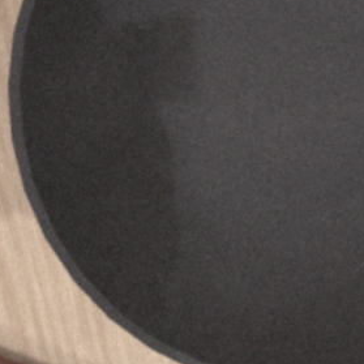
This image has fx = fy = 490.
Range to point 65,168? 138 mm
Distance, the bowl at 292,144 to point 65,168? 70 mm
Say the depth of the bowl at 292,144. 156 mm
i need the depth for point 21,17 127 mm
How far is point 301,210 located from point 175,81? 58 mm
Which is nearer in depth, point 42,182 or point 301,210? point 42,182
